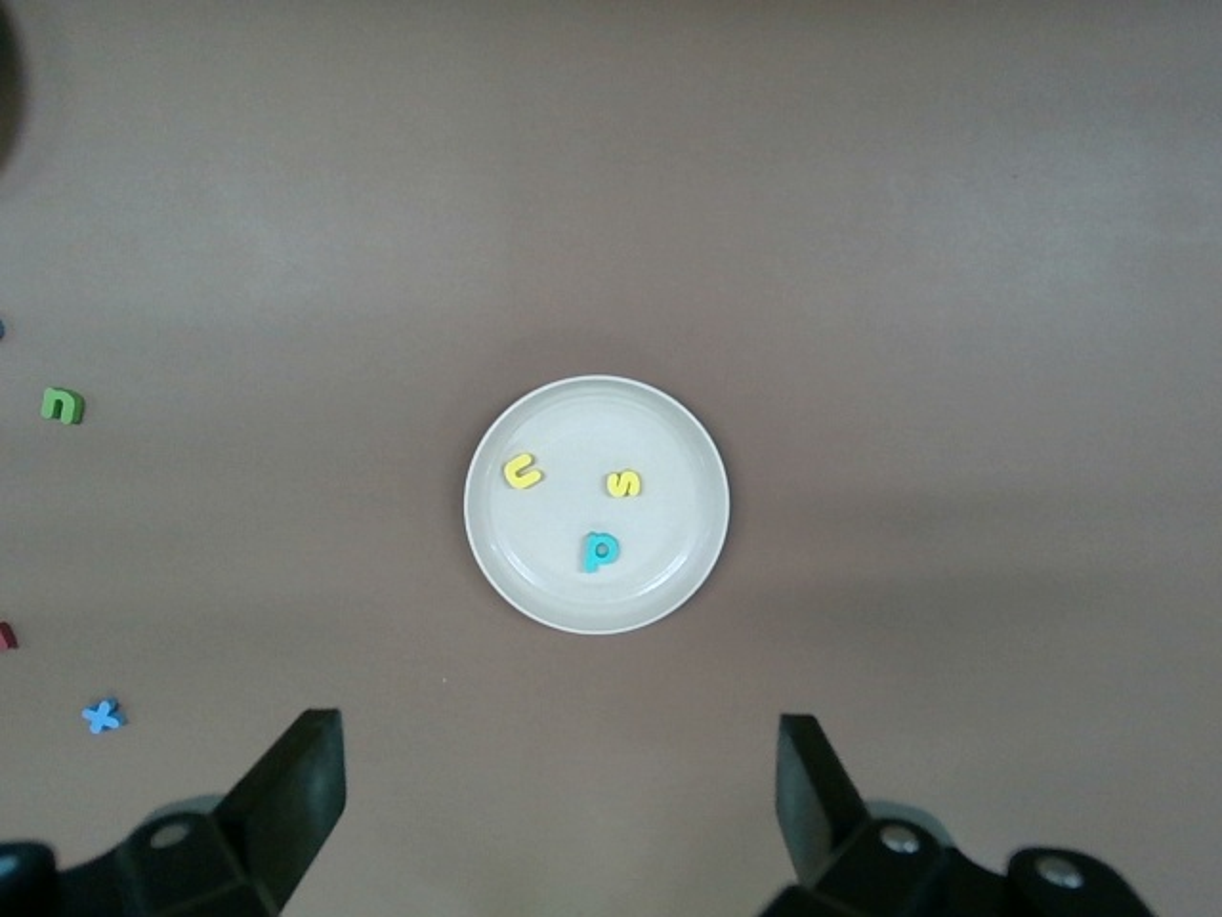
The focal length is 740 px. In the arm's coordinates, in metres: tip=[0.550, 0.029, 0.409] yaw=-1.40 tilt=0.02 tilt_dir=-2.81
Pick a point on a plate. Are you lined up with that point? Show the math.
Plate: pixel (596, 501)
Spot straight below the gripper: (594, 468)
Gap right in the image ≈ 0.001 m
Gap up in the image ≈ -0.025 m
Image right, in the arm's axes = (cos(yaw), sin(yaw)) = (cos(-1.40), sin(-1.40)) = (0.170, -0.985)
Image up, in the arm's axes = (-sin(yaw), cos(yaw)) = (0.985, 0.170)
Move = gap right × image right + gap up × image up = 0.001 × (0.170, -0.985) + (-0.025) × (0.985, 0.170) = (-0.024, -0.005) m
New position = tip + move = (0.550, 0.029) + (-0.024, -0.005) = (0.526, 0.024) m
Distance to move = √((-0.024)² + (-0.005)²) = 0.025 m
Lined up (within 0.02 m)? 0.025 ≥ 0.02, so no
